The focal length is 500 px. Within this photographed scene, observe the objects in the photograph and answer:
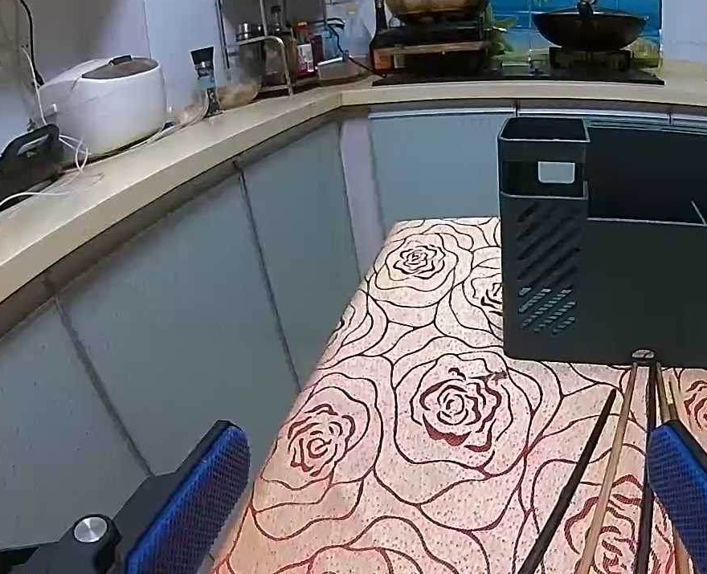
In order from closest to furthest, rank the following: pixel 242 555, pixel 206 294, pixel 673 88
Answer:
pixel 242 555 → pixel 206 294 → pixel 673 88

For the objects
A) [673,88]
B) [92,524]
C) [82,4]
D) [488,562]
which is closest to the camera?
[92,524]

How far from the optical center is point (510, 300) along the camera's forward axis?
1.086 feet

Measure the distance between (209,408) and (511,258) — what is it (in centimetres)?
63.1

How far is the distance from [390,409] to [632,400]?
0.164 m

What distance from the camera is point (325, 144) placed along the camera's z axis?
1.172 m

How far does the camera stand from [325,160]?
1175mm

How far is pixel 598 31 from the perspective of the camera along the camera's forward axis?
3.337 ft

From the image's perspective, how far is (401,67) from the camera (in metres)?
1.488

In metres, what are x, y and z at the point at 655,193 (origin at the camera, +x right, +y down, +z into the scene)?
(0.202, -0.065, 0.286)

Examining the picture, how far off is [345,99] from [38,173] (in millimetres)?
744

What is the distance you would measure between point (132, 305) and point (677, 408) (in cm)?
63.3

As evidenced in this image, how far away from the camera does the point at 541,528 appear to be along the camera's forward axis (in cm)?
22.1

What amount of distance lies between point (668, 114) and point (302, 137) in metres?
0.833

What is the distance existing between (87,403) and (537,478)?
53.8 cm

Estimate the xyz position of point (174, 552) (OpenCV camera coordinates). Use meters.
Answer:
(-0.035, 0.048, 0.078)

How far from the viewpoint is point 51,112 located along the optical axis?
886 millimetres

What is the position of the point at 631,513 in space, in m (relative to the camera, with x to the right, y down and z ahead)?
(0.142, 0.122, 0.212)

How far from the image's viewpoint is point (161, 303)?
2.266 ft

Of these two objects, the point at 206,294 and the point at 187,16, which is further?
the point at 187,16

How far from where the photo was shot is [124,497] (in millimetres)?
596

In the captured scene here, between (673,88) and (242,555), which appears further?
(673,88)

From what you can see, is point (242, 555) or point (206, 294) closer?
point (242, 555)
